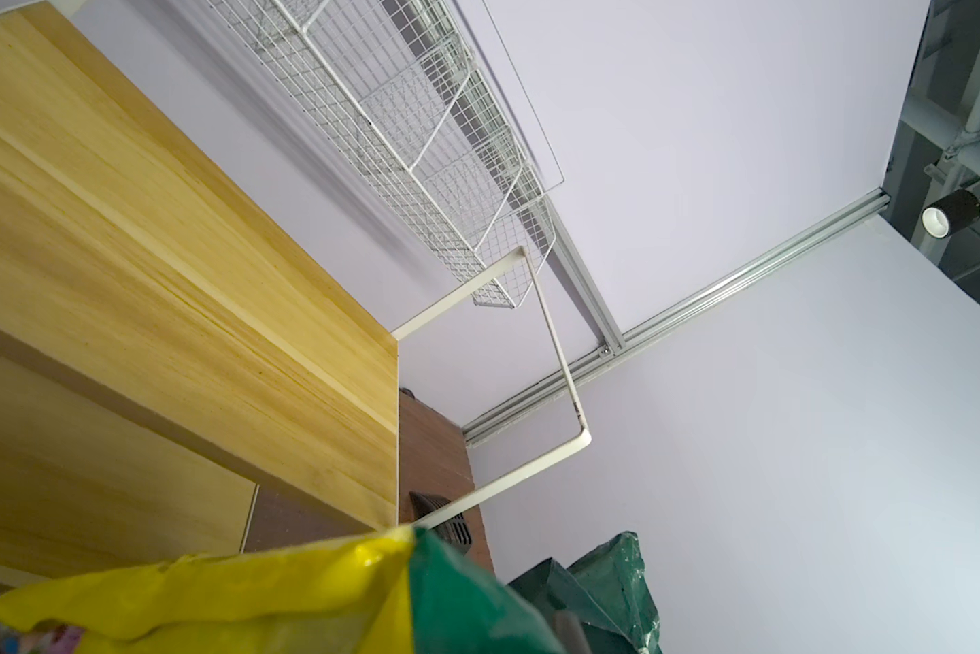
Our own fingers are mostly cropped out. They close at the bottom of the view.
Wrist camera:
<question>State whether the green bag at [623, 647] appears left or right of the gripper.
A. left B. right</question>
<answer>B</answer>
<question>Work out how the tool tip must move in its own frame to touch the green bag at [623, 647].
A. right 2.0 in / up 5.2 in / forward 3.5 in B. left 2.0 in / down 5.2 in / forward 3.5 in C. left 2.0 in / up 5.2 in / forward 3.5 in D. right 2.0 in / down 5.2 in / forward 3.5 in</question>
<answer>D</answer>
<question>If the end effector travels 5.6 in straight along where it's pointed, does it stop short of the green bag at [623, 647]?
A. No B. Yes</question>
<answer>A</answer>
